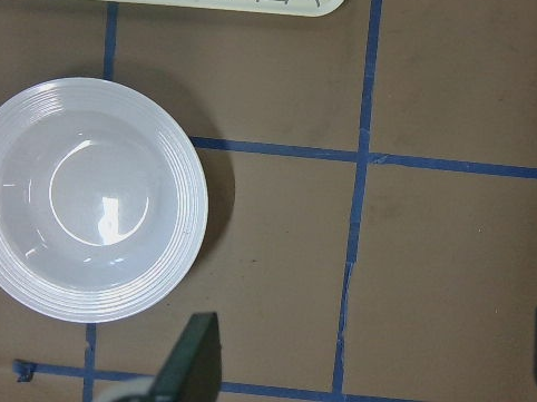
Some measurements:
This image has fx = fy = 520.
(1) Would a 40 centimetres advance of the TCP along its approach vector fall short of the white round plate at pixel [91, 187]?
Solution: no
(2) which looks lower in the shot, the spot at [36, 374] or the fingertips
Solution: the spot at [36, 374]
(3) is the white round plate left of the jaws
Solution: yes
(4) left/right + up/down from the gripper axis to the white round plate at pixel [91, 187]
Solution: left: 24.4 centimetres / down: 2.9 centimetres
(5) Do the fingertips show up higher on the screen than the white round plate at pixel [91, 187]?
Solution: no
